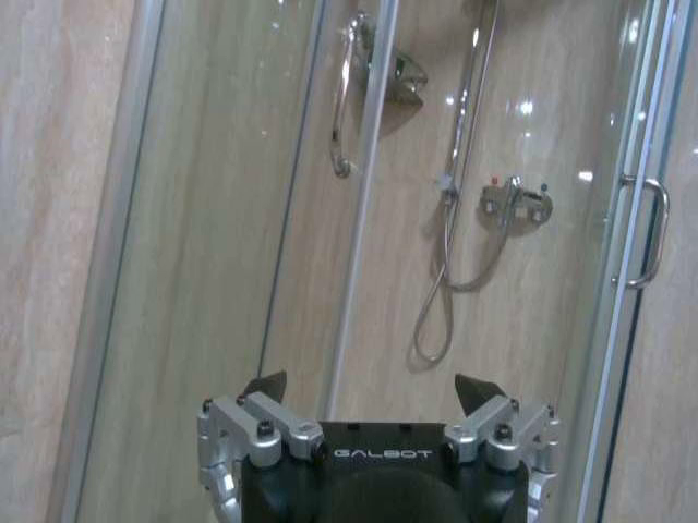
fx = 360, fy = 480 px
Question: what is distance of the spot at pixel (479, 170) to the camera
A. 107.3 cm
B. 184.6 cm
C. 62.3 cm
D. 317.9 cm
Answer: A.

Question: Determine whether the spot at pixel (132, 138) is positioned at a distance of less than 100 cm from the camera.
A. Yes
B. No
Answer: A.

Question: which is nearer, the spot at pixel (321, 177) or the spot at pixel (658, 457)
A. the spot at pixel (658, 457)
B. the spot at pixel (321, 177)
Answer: B.

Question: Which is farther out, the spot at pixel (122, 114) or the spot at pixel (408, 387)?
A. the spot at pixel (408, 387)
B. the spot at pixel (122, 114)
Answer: A.

